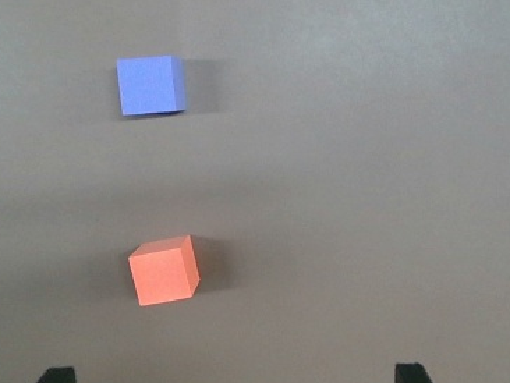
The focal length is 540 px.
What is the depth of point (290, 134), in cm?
65.2
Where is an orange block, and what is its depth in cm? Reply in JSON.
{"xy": [162, 265], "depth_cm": 61.7}
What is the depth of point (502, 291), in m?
0.675
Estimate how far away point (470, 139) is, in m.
0.646
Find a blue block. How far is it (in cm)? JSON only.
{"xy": [152, 81], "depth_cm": 58.1}
